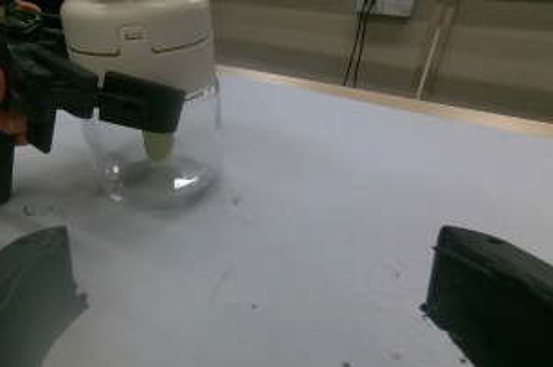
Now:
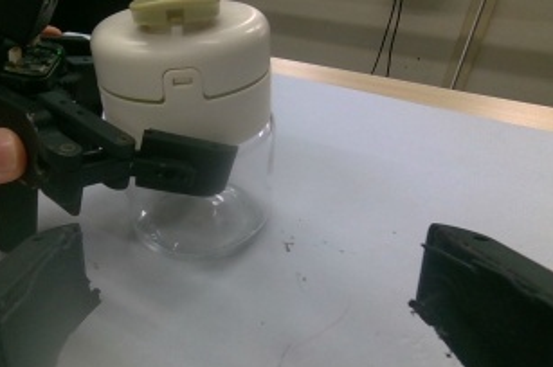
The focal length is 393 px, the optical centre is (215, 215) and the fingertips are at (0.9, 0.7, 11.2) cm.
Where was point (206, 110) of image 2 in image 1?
[154, 63]
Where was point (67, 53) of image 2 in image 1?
[45, 23]
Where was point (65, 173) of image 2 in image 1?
[38, 91]
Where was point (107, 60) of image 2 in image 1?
[73, 21]
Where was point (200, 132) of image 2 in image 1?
[151, 78]
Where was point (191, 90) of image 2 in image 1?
[141, 45]
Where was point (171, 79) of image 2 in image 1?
[124, 35]
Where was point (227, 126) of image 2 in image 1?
[175, 78]
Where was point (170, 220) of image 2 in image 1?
[133, 182]
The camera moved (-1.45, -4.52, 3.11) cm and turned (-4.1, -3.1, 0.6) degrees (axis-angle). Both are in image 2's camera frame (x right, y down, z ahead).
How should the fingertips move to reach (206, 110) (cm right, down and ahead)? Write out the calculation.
In image 1: (154, 63)
Lens distortion: small
With the camera's turn undone = (154, 63) rotated by (4.1, 3.1, -0.6) degrees = (172, 31)
Parallax in y = 31 - 110 = -79 px
Pixels from centre = 31 - 215 = -184 px
Depth = (focal length × move down - pixels from centre × move ahead) / parallax = (393 × (-4.52) - (-184) × 3.11) / (-79) = (-1776.36 - (-572.24)) / (-79) = -1204.12 / (-79) = 15.2 cm
Right of the camera = (x - centre x) × depth / focal length = (206 - 215) × 15.2 / 393 = -0.3 cm
Down from the camera = (y - centre y) × depth / focal length = (110 - 215) × 15.2 / 393 = -4.1 cm
From the fingertips = (right, down, depth) - fingertips = (-0.3, -4.1, 15.2) - (0.9, 0.7, 11.2) = (-1.2, -4.8, 4.0) cm
Between the fingers? no
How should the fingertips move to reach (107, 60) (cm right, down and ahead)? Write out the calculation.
In image 1: (73, 21)
Lens distortion: small
With the camera's turn undone = (73, 21) rotated by (4.1, 3.1, -0.6) degrees = (89, -10)
Parallax in y = -10 - 60 = -70 px
Pixels from centre = -10 - 215 = -225 px
Depth = (focal length × move down - pixels from centre × move ahead) / parallax = (393 × (-4.52) - (-225) × 3.11) / (-70) = (-1776.36 - (-699.75)) / (-70) = -1076.61 / (-70) = 15.4 cm
Right of the camera = (x - centre x) × depth / focal length = (107 - 215) × 15.4 / 393 = -4.2 cm
Down from the camera = (y - centre y) × depth / focal length = (60 - 215) × 15.4 / 393 = -6.1 cm
From the fingertips = (right, down, depth) - fingertips = (-4.2, -6.1, 15.4) - (0.9, 0.7, 11.2) = (-5.1, -6.8, 4.2) cm
Between the fingers? no
